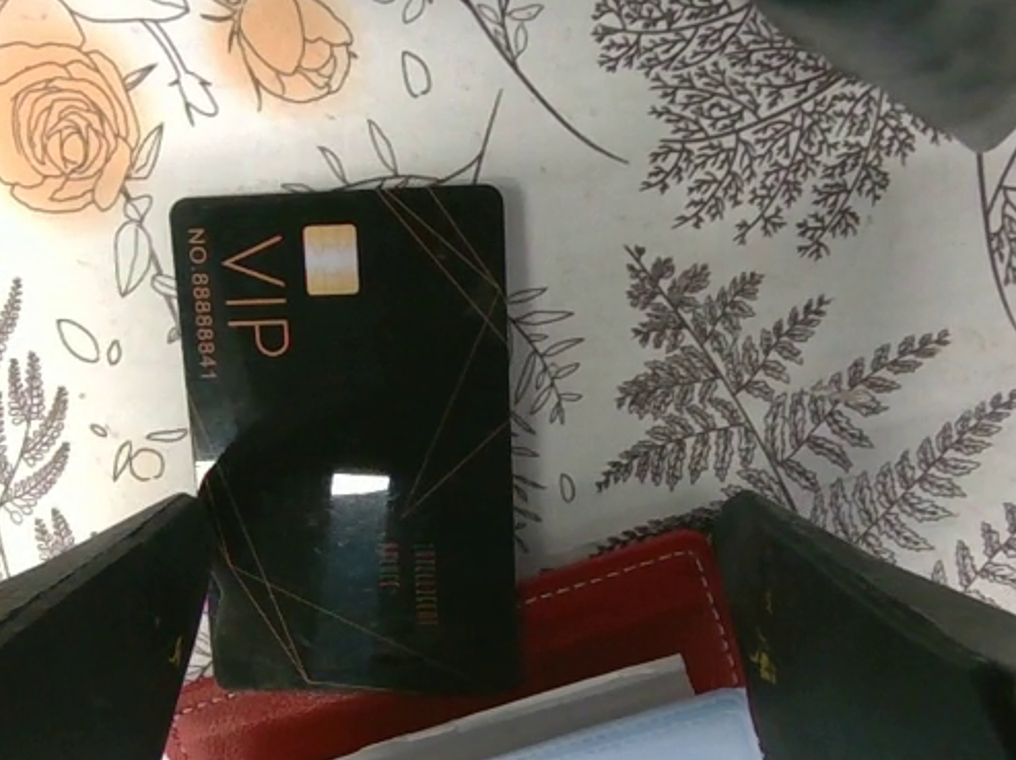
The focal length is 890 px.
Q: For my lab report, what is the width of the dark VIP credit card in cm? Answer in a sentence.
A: My estimate is 5.3 cm.
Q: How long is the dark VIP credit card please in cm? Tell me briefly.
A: 8.4 cm end to end.
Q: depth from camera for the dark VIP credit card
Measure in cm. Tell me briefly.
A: Somewhere near 14.4 cm.
